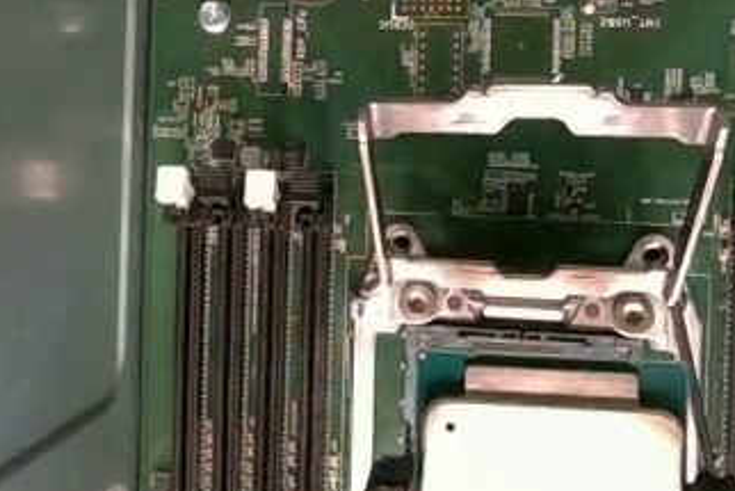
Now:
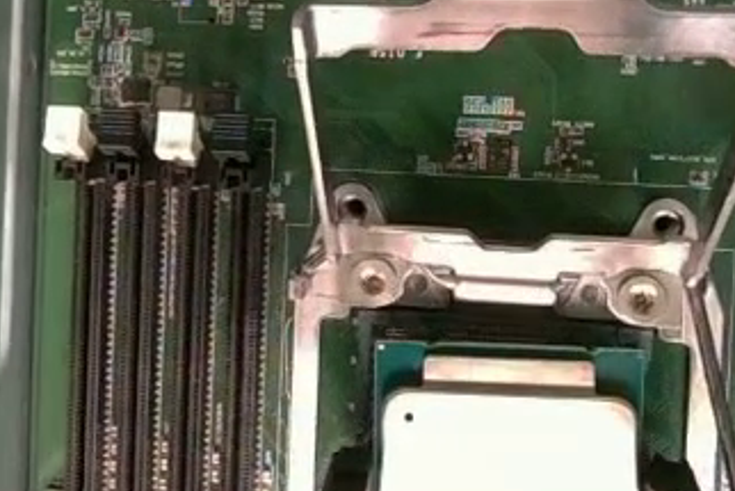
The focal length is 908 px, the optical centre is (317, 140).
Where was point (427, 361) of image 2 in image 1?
[469, 371]
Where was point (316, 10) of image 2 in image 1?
[373, 106]
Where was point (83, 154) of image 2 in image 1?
[185, 203]
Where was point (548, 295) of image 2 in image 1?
[559, 313]
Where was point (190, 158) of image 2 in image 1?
[271, 207]
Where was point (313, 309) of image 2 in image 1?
[370, 325]
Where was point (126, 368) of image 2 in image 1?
[219, 374]
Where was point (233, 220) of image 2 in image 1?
[305, 254]
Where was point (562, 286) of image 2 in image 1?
[570, 306]
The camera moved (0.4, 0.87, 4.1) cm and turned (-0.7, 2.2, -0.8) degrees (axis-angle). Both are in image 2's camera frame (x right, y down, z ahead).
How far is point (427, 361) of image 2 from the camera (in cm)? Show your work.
In image 1: (469, 371)
Lens distortion: small
Without the rotation = (469, 371) rotated by (0.7, -2.2, 0.8) degrees = (430, 360)
Parallax in x = 430 - 427 = 3 px, too small to triangulate
Depth by eye ≈ 15.6 cm
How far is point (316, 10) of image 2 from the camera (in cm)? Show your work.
In image 1: (373, 106)
Lens distortion: small
Without the rotation = (373, 106) rotated by (0.7, -2.2, 0.8) degrees = (339, 95)
Parallax in y = 95 - 10 = 85 px
Pixels from centre = 95 - 140 = -45 px
Depth = (focal length · move down - pixels from centre · move ahead) / parallax = (908 · 0.87 - (-45) · 4.1) / 85 = (789.96 - (-184.5)) / 85 = 974.46 / 85 = 11.5 cm
